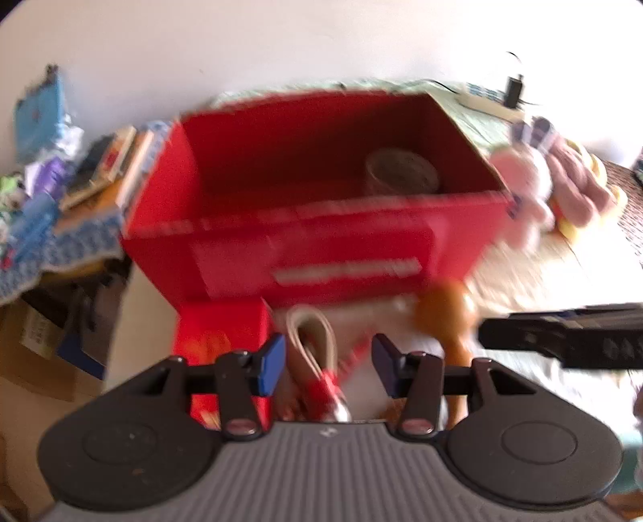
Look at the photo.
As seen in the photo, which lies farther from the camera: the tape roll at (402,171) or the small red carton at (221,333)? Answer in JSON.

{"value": "tape roll"}

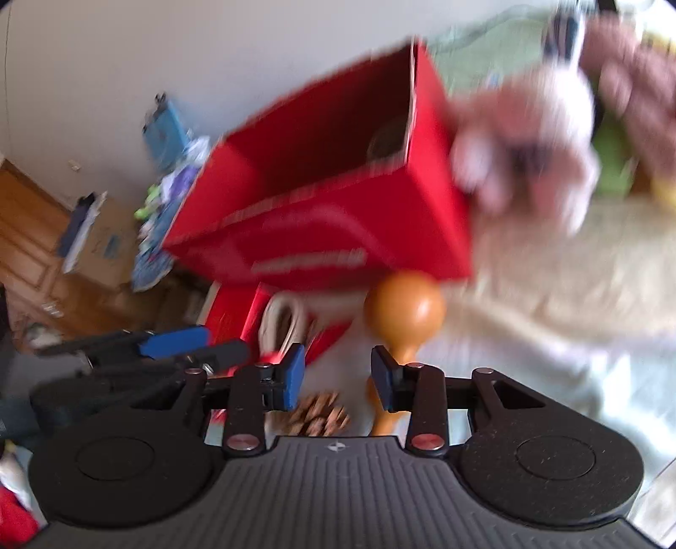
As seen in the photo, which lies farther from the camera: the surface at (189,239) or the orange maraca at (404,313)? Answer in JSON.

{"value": "surface at (189,239)"}

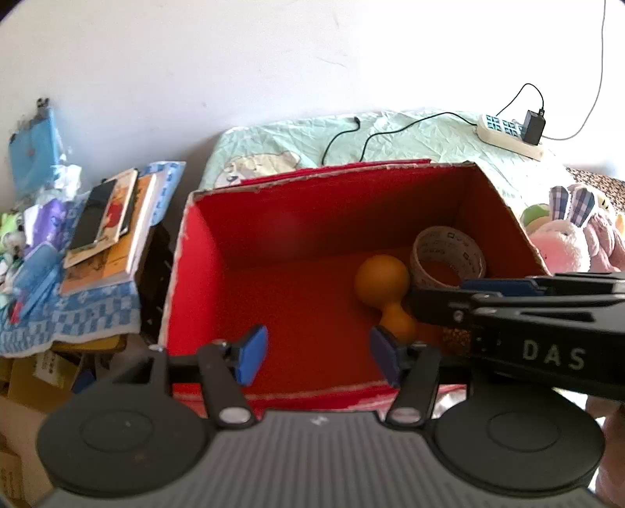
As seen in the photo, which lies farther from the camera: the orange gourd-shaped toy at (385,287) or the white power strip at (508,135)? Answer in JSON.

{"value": "white power strip"}

